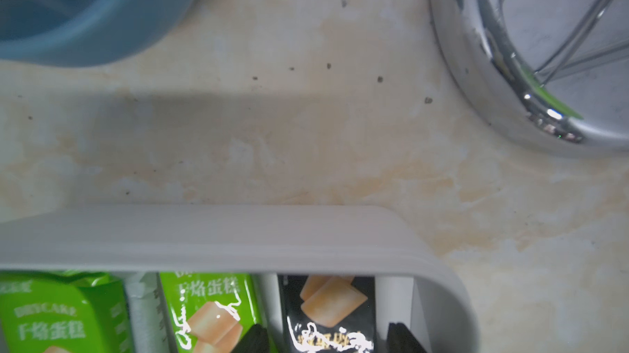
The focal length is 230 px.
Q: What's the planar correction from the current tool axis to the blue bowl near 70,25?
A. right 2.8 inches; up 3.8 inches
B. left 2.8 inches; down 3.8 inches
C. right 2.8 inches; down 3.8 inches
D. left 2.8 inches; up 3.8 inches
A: D
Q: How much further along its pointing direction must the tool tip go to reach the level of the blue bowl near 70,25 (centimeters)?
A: 1.2 centimeters
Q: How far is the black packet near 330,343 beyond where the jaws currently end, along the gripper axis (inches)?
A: 0.2 inches
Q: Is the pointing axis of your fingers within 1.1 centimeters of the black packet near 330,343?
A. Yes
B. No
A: B
